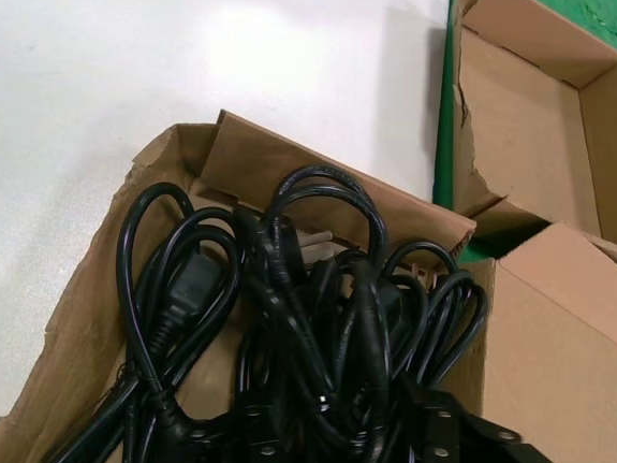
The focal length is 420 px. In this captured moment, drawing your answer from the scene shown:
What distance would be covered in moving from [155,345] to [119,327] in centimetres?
2.4

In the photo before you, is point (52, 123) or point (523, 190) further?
point (523, 190)

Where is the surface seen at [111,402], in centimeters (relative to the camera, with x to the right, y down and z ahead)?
(-8.7, 7.6, 18.6)

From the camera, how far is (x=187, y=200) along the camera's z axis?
237 millimetres

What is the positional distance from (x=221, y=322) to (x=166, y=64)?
0.20 meters

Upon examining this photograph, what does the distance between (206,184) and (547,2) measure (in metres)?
0.52

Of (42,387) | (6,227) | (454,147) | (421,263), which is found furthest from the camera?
(454,147)

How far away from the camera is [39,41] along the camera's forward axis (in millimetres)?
279

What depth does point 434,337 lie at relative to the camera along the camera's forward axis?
239mm

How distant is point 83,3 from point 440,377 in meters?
0.35

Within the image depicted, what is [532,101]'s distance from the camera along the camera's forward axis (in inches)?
16.81

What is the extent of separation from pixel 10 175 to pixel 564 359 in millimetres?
383

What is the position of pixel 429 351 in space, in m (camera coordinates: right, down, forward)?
(0.069, 0.068, 0.237)

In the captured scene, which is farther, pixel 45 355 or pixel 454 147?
pixel 454 147

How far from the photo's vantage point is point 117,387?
192 mm

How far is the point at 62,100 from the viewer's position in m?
0.27

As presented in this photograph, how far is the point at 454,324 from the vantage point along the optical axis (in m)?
0.25

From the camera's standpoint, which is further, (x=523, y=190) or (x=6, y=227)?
(x=523, y=190)

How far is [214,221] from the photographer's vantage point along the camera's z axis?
10.29 inches

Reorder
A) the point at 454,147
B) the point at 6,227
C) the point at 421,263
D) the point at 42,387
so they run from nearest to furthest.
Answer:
the point at 42,387, the point at 6,227, the point at 421,263, the point at 454,147

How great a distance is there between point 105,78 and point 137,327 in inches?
7.17

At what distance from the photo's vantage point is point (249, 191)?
26.3cm

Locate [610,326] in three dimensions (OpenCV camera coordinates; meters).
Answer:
(0.238, 0.075, 0.324)
